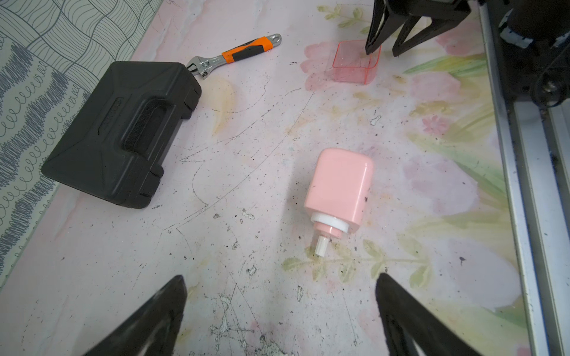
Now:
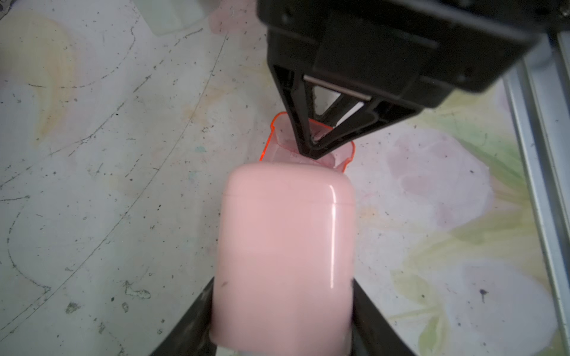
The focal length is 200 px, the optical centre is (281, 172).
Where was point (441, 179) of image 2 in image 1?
[440, 184]
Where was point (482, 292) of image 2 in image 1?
[461, 258]
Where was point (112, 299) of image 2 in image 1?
[235, 216]
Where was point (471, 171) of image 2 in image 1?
[463, 182]
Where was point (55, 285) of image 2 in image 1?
[210, 204]
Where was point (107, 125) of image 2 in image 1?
[245, 132]
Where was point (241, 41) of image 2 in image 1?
[322, 95]
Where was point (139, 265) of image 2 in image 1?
[251, 201]
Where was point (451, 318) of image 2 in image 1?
[435, 269]
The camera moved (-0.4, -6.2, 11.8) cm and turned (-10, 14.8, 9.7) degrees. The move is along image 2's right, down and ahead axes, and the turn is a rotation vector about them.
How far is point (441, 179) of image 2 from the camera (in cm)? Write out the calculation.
Match in image 1: (440, 184)
Lens distortion: small
Corrected for the turn = (440, 184) rotated by (10, -14.8, -9.7) degrees = (367, 130)
Disparity in x = 367 - 441 = -74 px
Pixels from centre = 367 - 281 = 86 px
Depth = (focal length · move right - pixels from centre · move ahead) / disparity = (200 · (-0.4) - 86 · 11.8) / (-74) = (-80 - 1014.8) / (-74) = -1094.8 / (-74) = 14.8 cm
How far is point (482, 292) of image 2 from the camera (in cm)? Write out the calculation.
Match in image 1: (461, 258)
Lens distortion: small, but non-square pixels can throw off triangulation
Depth ≈ 13.6 cm
